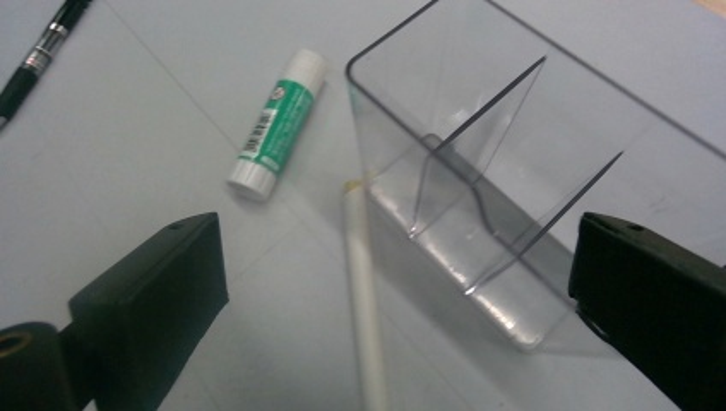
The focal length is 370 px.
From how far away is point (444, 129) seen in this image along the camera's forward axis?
0.769 feet

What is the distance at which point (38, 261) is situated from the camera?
22.0cm

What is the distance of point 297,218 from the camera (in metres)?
0.218

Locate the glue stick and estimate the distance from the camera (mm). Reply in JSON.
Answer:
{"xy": [278, 120], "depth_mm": 214}

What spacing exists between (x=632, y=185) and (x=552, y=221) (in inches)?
2.15

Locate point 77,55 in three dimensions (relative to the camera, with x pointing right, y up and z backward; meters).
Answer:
(-0.213, 0.112, -0.277)

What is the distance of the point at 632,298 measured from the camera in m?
0.078

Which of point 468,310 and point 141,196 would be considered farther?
point 141,196

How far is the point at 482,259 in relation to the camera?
204 millimetres

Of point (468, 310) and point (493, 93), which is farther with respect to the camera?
point (493, 93)

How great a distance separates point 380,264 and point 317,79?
0.120 m

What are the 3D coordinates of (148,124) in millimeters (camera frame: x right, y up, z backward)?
(-144, 54, -249)

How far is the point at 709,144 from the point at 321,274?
0.790ft

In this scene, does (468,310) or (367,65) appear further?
(367,65)

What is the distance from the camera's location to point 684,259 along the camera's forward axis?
2.77 inches

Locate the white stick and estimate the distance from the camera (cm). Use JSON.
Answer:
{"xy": [363, 291], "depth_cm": 19.0}

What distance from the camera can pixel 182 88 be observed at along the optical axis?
0.848 feet

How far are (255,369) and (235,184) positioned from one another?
9.9 centimetres

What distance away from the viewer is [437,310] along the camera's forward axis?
196mm
